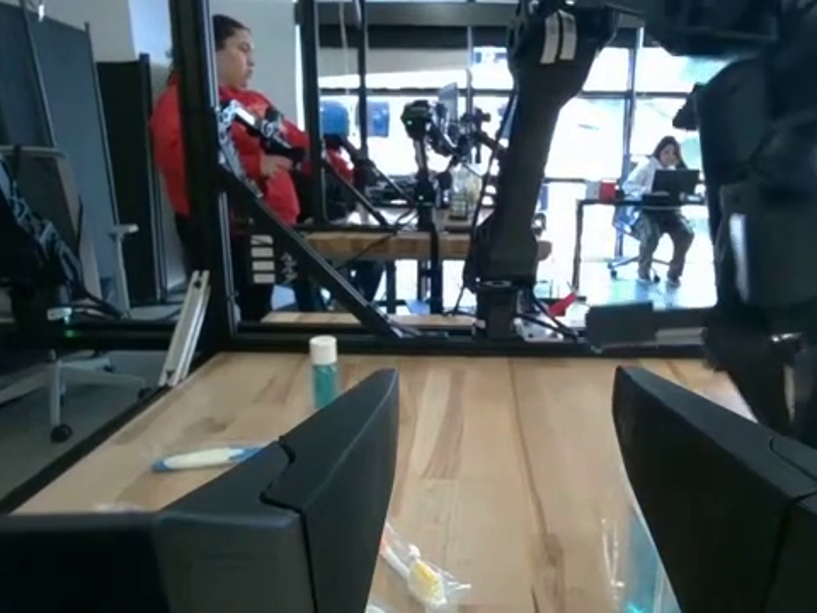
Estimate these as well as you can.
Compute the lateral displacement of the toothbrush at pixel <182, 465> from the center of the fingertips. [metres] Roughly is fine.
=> 0.24 m left
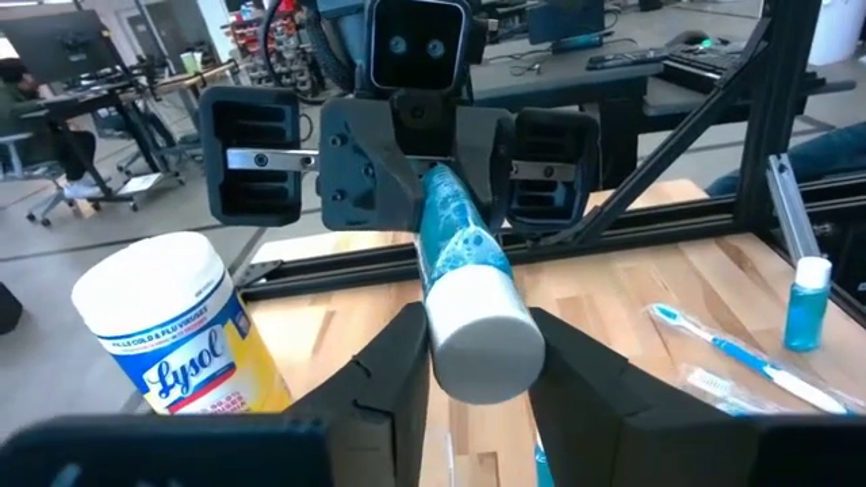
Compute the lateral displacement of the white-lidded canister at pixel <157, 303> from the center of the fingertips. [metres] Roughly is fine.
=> 0.22 m left
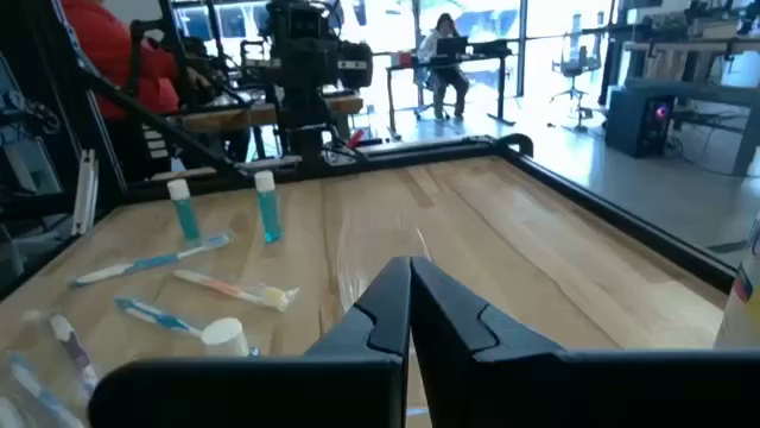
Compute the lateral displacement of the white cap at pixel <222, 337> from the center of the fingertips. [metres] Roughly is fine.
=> 0.10 m left
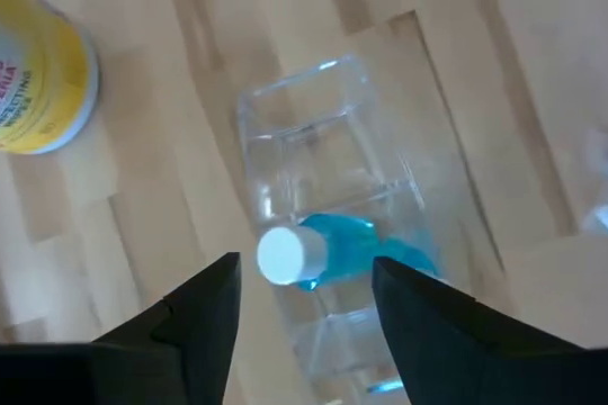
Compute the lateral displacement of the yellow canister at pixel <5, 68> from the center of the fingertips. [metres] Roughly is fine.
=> 0.15 m left
